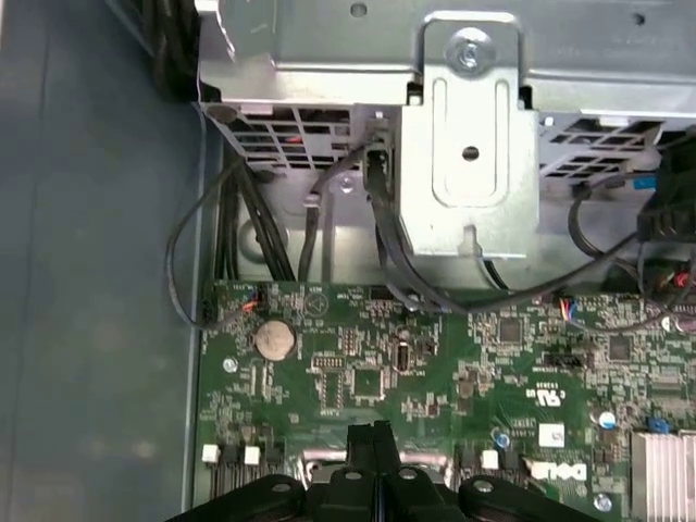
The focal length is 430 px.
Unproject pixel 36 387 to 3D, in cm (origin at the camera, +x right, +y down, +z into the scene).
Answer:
(-8.0, 3.2, 11.1)

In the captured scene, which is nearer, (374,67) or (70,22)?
(70,22)

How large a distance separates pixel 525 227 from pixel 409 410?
12.0 cm

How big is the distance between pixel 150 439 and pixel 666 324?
0.847ft

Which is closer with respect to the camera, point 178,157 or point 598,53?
point 598,53

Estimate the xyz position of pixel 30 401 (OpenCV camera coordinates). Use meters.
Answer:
(-0.081, 0.035, 0.109)

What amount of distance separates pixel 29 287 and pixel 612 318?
0.251 meters

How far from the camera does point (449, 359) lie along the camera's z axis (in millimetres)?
225

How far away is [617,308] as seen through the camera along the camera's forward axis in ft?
0.741

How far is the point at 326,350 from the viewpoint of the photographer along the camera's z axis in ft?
0.742

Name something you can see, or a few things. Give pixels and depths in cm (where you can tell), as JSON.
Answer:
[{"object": "drive cage", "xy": [468, 141], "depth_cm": 14.9}, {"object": "black cables", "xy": [381, 223]}]

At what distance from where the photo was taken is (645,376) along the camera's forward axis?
0.223m

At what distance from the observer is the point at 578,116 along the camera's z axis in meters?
0.156

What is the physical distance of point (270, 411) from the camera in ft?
0.736

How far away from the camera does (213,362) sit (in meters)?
0.227

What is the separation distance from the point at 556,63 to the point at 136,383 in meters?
0.195

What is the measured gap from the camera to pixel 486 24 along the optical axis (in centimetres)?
15.1

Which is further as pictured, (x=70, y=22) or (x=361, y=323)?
(x=361, y=323)
